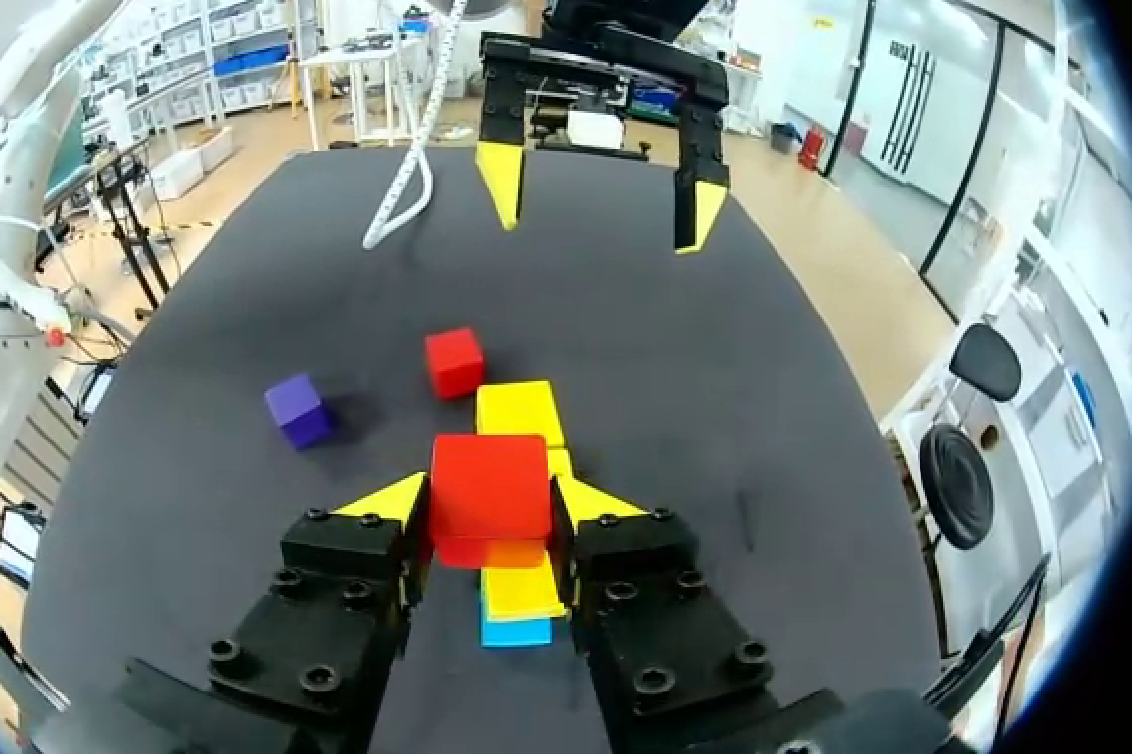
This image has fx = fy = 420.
- How much jaw opening does the red cube at 455,360 require?
Options: 0.061 meters | 0.034 meters
- 0.034 meters
- Distance from camera: which is greater, the purple cube at 296,405 or the red cube at 455,360?
Options: the red cube | the purple cube
- the red cube
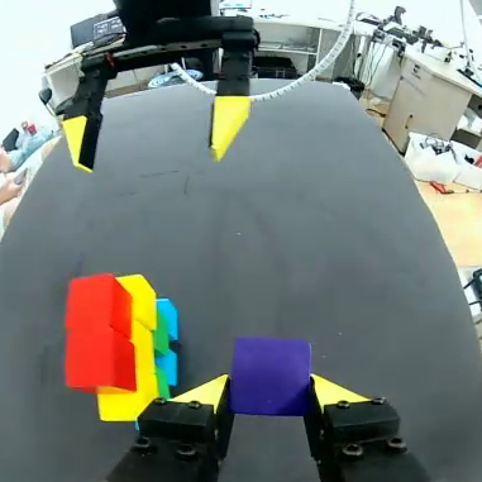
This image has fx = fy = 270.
- How much jaw opening does the purple cube at 271,372 require?
Options: 0.031 meters | 0.010 meters | 0.018 meters
- 0.031 meters
